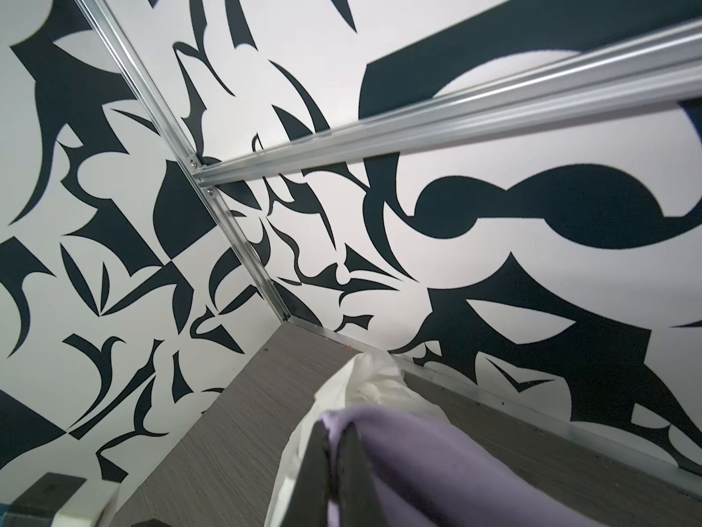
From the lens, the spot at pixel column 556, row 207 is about 28 centimetres away.
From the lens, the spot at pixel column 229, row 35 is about 37 centimetres away.
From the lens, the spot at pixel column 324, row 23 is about 30 centimetres away.
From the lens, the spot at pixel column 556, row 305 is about 34 centimetres away.
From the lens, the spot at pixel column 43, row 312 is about 48 centimetres away.
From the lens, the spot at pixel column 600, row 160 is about 24 centimetres away.
